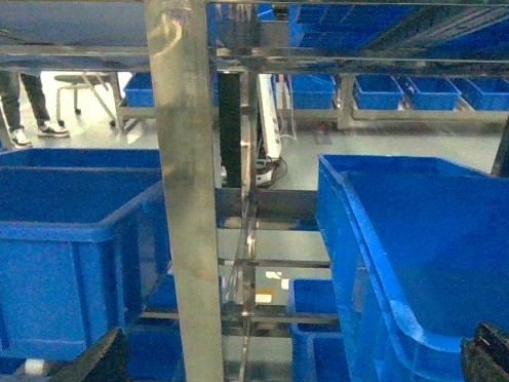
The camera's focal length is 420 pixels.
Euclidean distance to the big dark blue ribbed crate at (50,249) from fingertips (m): 0.41
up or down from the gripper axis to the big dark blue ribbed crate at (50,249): down
